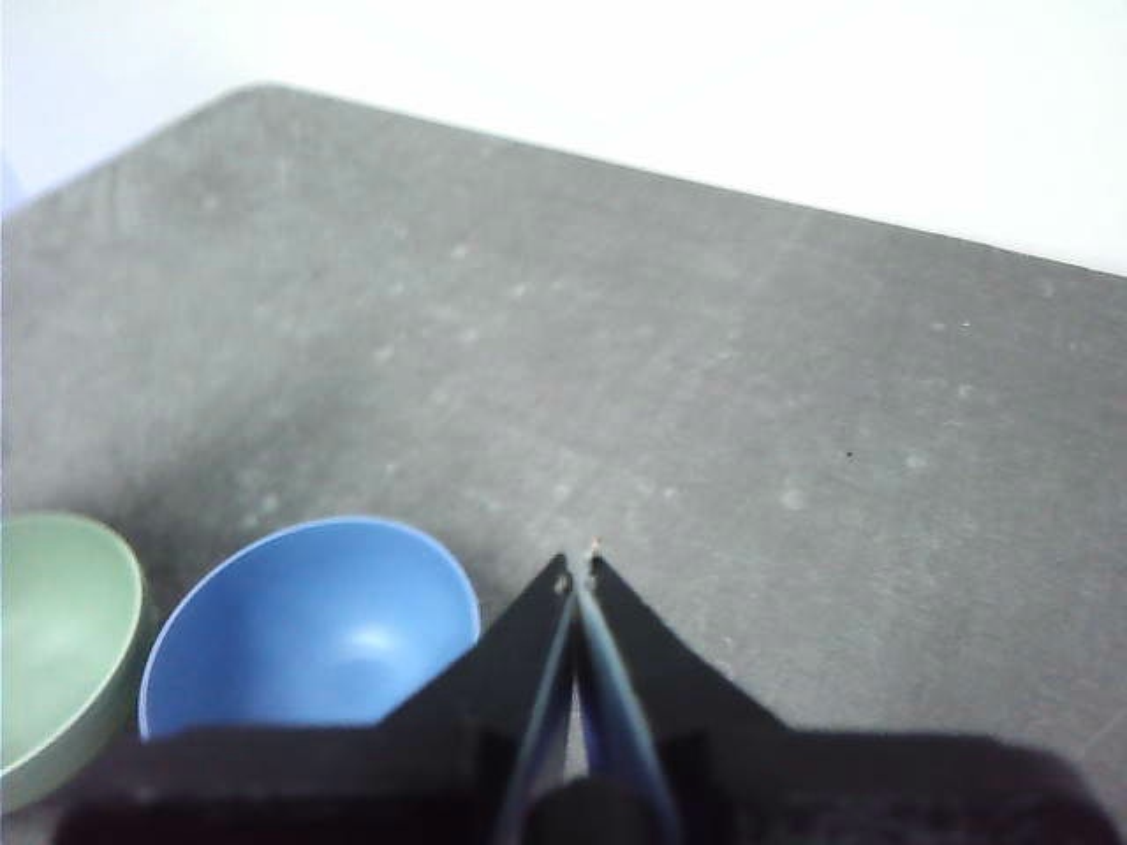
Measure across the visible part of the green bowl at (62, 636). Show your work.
Actual size ≈ 13.1 cm
Opposite edges: (71, 774), (75, 514)
Size in the image = √((75 - 71)² + (774 - 514)²) = 260 px
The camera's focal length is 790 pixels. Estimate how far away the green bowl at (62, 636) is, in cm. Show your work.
Depth = focal length · actual size / size in the image = 790 · 13.1 / 260 = 39.8 cm
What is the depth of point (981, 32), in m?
0.60
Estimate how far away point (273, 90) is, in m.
0.96
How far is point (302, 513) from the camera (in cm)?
50.8
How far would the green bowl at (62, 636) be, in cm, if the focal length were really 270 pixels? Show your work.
Depth = focal length · actual size / size in the image = 270 · 13.1 / 260 = 13.6 cm
